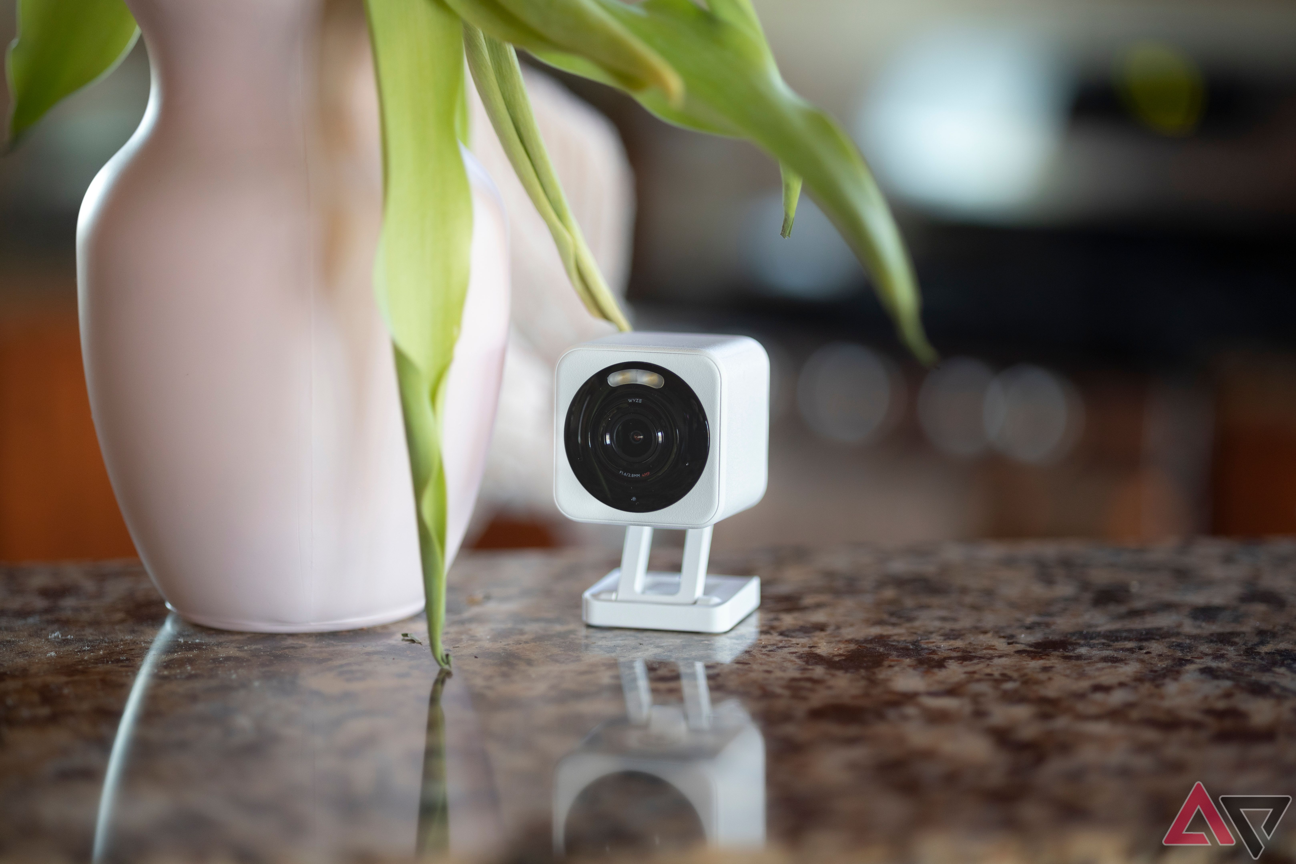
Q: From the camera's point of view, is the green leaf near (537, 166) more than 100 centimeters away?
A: No.
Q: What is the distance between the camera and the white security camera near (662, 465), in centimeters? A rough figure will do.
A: Around 50 centimeters.
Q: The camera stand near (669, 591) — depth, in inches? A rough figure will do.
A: Around 21 inches.
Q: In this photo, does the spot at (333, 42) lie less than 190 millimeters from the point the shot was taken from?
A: No.
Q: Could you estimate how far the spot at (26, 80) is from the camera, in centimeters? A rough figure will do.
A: Around 51 centimeters.
